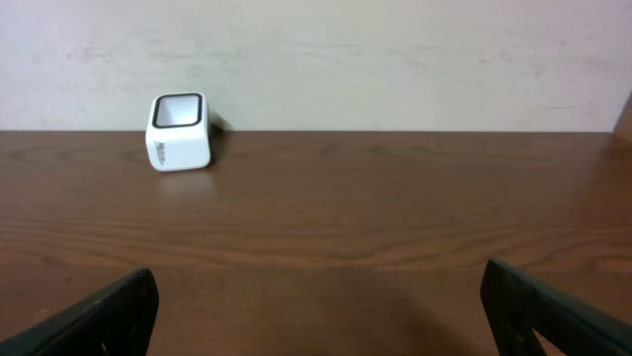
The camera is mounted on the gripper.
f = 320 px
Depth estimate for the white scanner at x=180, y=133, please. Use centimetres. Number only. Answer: 45.1
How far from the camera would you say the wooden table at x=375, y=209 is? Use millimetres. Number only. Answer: 397
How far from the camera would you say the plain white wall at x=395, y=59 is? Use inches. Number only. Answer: 21.3
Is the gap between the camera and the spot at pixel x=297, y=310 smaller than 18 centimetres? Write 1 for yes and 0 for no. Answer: 0
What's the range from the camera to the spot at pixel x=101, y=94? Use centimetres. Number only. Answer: 58.5
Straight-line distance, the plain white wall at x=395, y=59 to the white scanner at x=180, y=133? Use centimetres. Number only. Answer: 36.6
